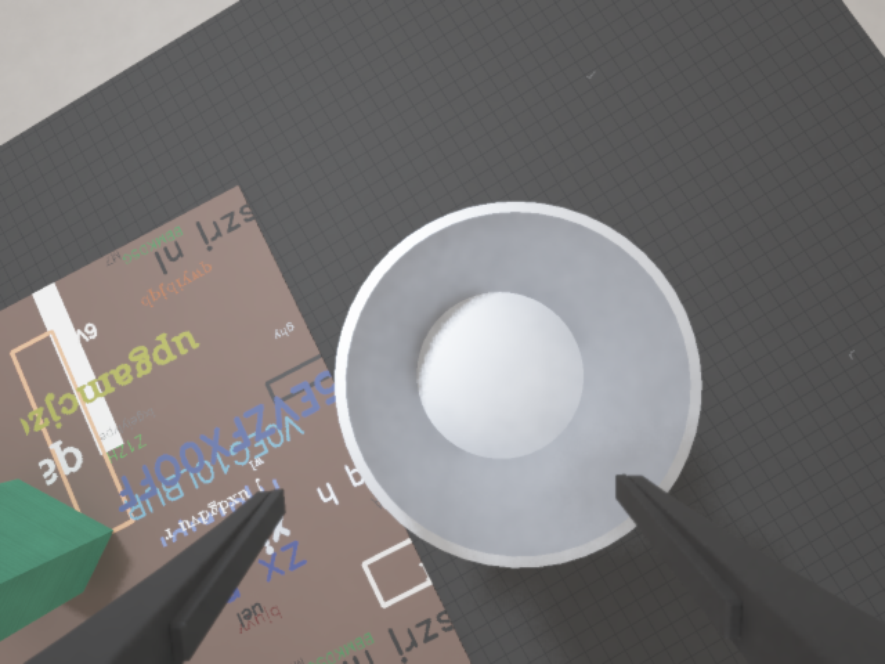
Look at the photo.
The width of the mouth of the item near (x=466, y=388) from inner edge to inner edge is 13.3 cm.
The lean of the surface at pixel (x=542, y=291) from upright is 20°.
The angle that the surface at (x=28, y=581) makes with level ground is 90°.
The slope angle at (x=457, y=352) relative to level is 0°.
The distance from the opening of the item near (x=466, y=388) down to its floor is 7.7 cm.
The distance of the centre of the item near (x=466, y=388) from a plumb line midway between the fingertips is 3.2 cm.
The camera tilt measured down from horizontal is 85°.
